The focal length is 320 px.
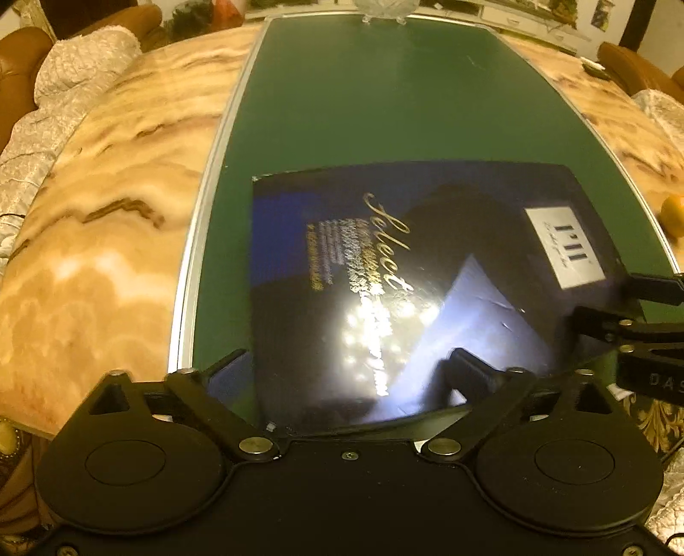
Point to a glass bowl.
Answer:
(387, 8)

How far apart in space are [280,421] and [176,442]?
0.09 m

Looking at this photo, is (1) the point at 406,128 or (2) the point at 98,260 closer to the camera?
(2) the point at 98,260

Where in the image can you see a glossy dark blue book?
(427,256)

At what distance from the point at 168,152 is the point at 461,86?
412mm

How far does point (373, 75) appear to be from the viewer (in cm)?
39.4

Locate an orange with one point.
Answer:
(673, 216)

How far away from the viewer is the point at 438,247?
0.18 metres

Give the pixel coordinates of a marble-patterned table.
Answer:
(107, 235)

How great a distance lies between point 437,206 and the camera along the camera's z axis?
0.640 ft

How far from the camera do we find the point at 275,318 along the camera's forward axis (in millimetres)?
158

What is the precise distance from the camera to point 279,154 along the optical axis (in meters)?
0.30

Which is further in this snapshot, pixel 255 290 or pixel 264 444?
pixel 255 290

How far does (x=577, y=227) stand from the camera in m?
0.19

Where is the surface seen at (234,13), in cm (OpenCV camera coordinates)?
(-68.4, -156.4, 133.2)

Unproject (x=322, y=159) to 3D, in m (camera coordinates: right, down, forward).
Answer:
(-0.026, -0.114, 0.299)

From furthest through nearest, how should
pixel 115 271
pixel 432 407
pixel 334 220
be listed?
pixel 115 271
pixel 334 220
pixel 432 407

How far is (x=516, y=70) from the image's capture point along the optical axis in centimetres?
45.2

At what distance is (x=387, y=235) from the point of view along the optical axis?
0.600 ft

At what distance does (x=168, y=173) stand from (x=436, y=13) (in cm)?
199.5

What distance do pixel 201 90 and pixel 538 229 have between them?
0.49 metres

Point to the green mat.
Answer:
(364, 107)
